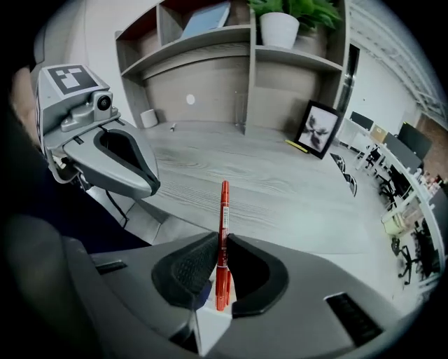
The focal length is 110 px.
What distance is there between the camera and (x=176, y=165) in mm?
247

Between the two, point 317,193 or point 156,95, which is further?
point 156,95

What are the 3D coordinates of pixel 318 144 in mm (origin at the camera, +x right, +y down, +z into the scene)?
(289, -106, 250)

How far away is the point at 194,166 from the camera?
240 mm

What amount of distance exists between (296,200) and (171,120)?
27.00 inches

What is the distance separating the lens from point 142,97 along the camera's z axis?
42.9cm

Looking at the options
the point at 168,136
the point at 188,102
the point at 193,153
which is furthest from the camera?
the point at 188,102

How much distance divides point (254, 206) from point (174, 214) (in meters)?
0.133

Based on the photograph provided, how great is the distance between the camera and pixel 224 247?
4.20 inches

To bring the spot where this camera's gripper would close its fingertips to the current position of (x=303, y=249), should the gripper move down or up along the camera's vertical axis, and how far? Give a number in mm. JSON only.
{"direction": "down", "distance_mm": 47}

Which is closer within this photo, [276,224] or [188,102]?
[276,224]

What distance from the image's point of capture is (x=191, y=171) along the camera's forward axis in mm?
227

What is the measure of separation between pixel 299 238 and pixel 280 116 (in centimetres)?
43.6

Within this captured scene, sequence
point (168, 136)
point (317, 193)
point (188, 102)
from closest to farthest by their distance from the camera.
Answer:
1. point (317, 193)
2. point (168, 136)
3. point (188, 102)

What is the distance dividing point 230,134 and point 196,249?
364mm

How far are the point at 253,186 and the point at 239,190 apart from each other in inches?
1.13

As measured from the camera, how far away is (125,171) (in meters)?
0.074

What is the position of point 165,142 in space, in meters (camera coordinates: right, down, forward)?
(-0.209, -0.130, 0.339)

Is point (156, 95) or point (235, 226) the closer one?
point (235, 226)

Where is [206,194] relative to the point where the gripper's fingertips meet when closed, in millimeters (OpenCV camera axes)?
(-25, -25, 79)

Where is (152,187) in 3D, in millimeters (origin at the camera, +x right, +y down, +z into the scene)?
(-67, 7, 89)

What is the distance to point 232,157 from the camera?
10.27 inches

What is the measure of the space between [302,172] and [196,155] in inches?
10.59

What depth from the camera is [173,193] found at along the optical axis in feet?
0.618

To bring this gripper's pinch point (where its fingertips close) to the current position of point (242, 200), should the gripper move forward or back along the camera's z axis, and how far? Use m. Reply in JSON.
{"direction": "forward", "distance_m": 0.068}

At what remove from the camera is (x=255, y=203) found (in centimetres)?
17.0

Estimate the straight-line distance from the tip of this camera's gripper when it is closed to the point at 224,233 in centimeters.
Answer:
1.2
